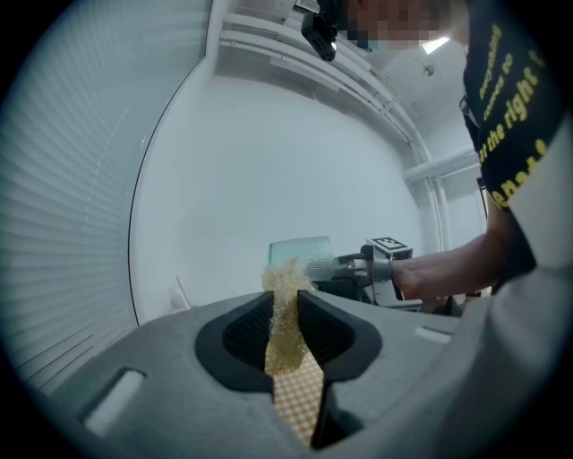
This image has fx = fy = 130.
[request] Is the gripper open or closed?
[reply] It is closed around something.
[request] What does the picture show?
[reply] A fisheye view from a gripper holding a yellowish, spongy item, with a person at the right holding a device beside a pale green cup-like object in a white room.
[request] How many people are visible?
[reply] Just one.
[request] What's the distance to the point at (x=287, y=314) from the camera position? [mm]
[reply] 106 millimetres.
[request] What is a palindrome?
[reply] It is a word or phrase that reads the same forwards and backwards.
